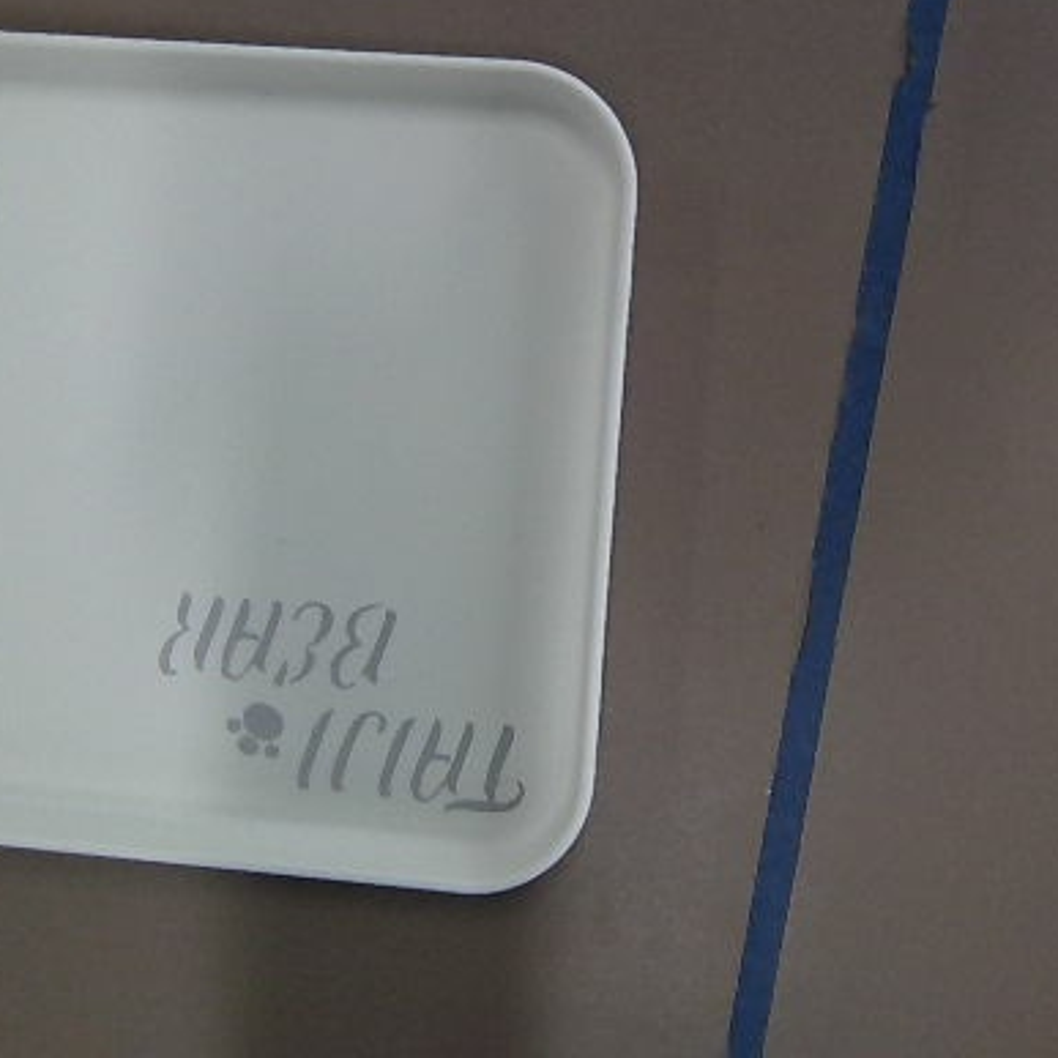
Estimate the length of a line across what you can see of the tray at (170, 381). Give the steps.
Real size ~ 22.4 cm
Edges: (135, 856), (180, 45)
Size in the image = sqrt((180 - 135)**2 + (856 - 45)**2) = 812 px
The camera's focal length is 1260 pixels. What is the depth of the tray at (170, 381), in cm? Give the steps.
Depth = focal length * real size / size in the image = 1260 * 22.4 / 812 = 34.8 cm
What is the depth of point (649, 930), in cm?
35.0
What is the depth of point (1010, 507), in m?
0.339
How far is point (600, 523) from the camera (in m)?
0.342
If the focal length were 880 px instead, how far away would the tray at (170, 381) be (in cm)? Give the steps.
Depth = focal length * real size / size in the image = 880 * 22.4 / 812 = 24.3 cm
